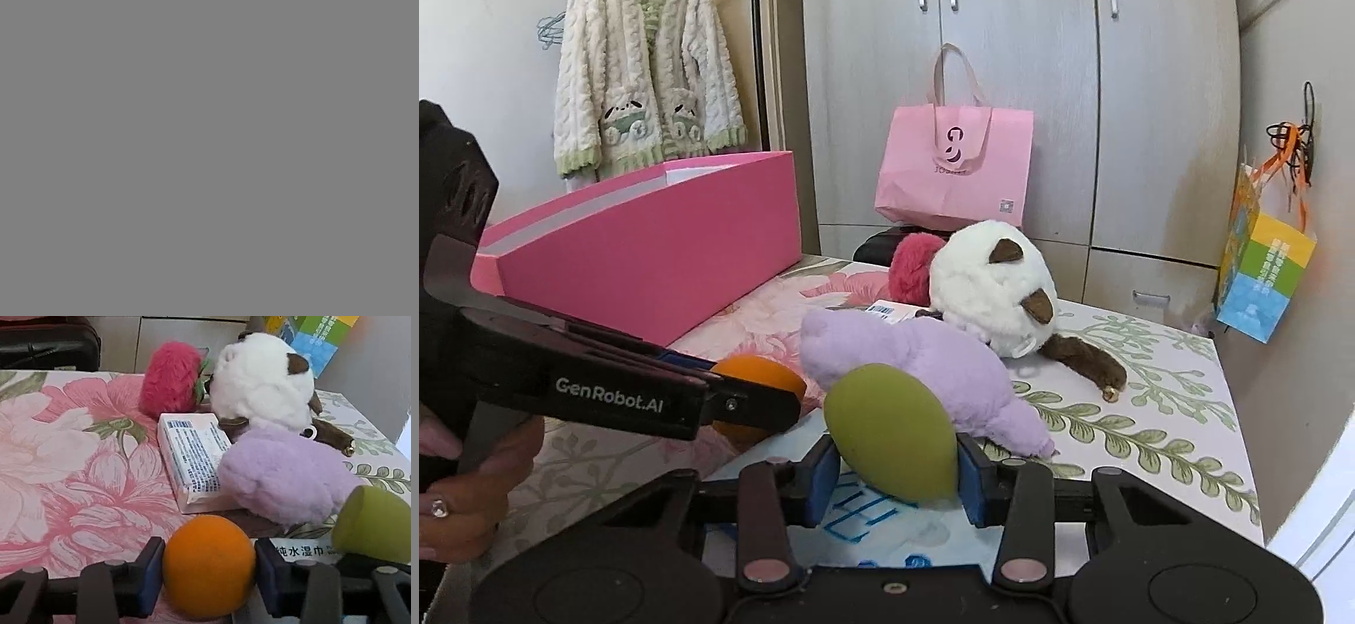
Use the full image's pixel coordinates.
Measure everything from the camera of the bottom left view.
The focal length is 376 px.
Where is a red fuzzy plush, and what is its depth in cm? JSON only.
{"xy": [169, 383], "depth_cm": 26.0}
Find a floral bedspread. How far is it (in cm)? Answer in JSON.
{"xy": [42, 470], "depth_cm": 21.0}
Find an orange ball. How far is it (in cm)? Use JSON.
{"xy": [207, 566], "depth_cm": 13.2}
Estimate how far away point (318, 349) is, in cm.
72.9
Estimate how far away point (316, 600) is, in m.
0.082
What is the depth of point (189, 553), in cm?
13.5
